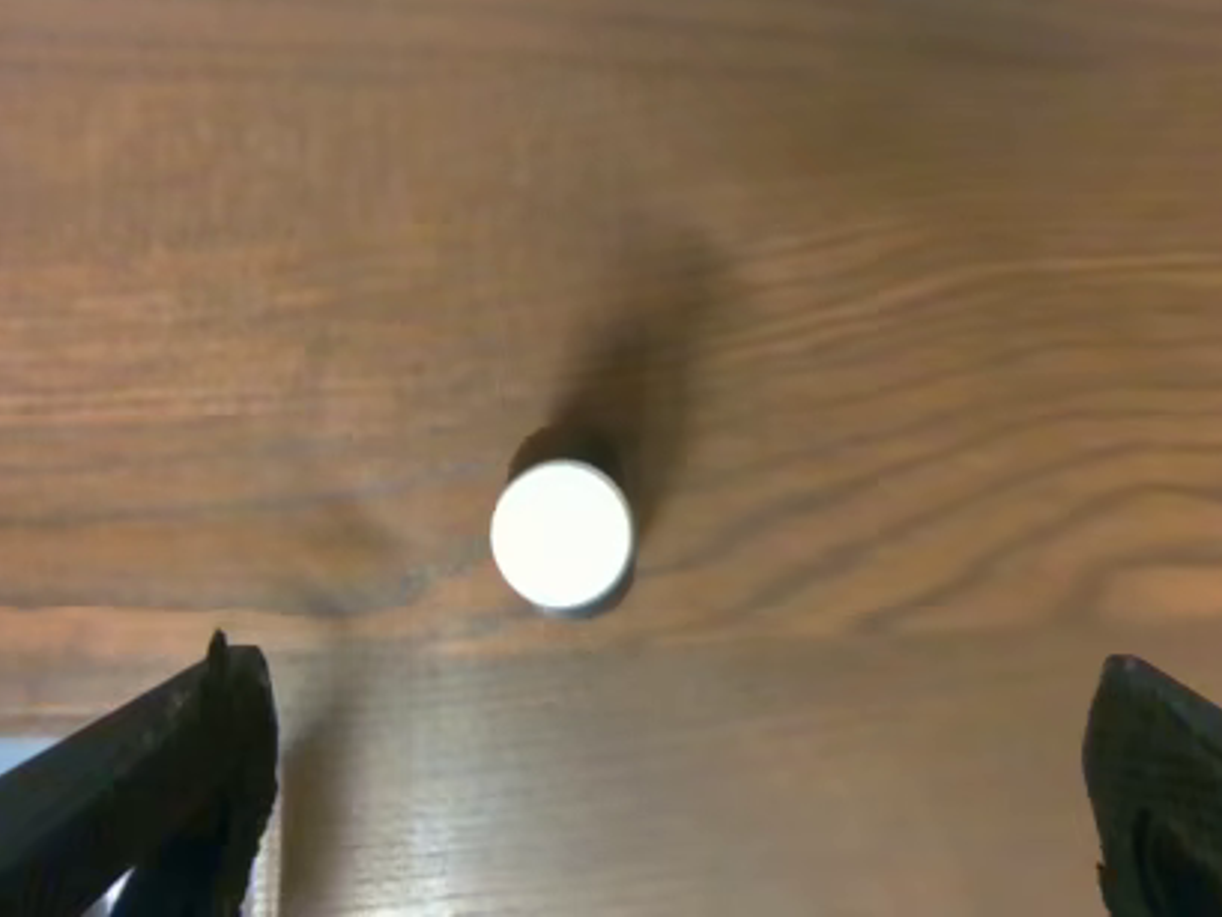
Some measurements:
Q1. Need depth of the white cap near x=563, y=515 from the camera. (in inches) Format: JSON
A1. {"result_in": 8.2}

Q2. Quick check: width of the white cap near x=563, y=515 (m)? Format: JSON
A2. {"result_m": 0.030}

